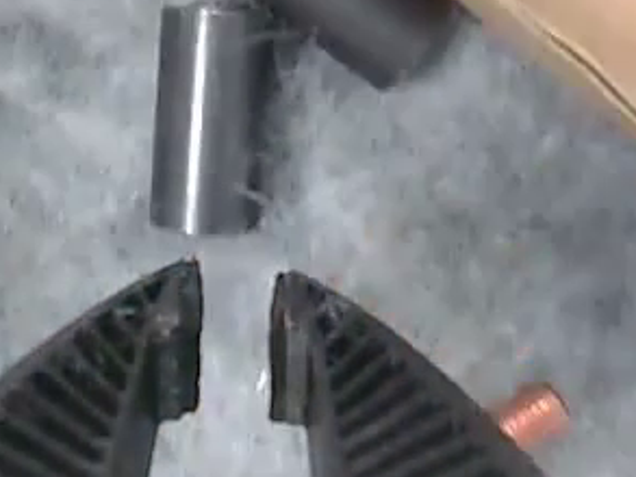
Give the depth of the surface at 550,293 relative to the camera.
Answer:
Roughly 16.9 centimetres.
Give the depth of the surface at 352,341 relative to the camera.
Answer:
Roughly 12.0 centimetres.
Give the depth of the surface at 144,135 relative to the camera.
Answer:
Roughly 16.0 centimetres.
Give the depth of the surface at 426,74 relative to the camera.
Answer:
Roughly 16.2 centimetres.
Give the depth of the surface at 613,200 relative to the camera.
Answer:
Roughly 16.7 centimetres.
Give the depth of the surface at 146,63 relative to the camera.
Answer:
Roughly 15.8 centimetres.
